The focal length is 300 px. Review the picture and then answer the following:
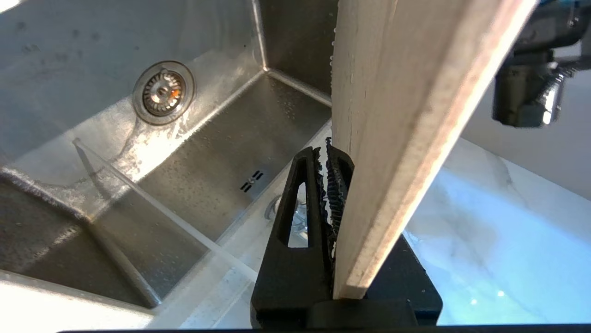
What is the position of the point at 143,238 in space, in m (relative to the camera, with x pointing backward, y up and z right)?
(-0.501, -0.122, -0.257)

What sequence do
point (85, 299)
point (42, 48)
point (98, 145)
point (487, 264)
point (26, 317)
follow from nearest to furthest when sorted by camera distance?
1. point (26, 317)
2. point (85, 299)
3. point (42, 48)
4. point (98, 145)
5. point (487, 264)

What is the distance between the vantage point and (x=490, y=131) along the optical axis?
2.169 feet

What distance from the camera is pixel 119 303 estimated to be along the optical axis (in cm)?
36.0

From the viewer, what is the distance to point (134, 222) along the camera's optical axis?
0.514m

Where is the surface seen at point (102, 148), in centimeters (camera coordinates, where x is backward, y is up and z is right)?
(-46.8, 2.9, -30.5)

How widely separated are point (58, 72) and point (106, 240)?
27.3cm

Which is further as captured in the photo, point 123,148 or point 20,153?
point 123,148

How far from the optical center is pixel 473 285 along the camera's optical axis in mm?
534

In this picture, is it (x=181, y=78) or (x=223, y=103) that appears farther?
(x=223, y=103)

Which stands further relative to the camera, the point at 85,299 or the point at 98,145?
the point at 98,145

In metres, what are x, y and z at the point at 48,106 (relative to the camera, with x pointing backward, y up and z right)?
(-0.378, 0.076, -0.316)

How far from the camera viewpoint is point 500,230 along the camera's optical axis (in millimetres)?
586

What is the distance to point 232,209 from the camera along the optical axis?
0.526 m

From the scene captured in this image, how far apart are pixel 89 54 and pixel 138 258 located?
12.30 inches

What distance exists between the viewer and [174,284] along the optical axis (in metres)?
0.465

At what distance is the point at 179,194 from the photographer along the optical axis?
540 mm

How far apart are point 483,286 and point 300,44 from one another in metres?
0.564

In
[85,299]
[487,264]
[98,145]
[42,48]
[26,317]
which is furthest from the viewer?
[487,264]

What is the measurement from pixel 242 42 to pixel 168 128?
22.2 centimetres

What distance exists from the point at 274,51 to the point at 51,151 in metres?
0.431

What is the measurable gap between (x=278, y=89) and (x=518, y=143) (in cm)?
53.6

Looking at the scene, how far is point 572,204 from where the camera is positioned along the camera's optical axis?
0.612 m
